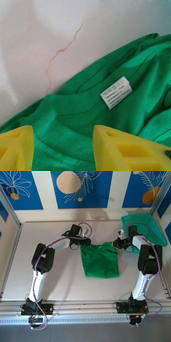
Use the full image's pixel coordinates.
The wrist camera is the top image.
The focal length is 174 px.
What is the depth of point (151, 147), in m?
0.066
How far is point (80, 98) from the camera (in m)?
0.162
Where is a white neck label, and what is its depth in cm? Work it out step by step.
Pixel: (116, 93)
Edge pixels: (105, 102), (129, 82)
Size in the image = sqrt((129 - 105)**2 + (102 - 82)**2) = 31 px
Real size ~ 3.3 cm
Depth = focal length * real size / size in the image = 174 * 3.3 / 31 = 18.5 cm
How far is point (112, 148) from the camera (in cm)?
6.6
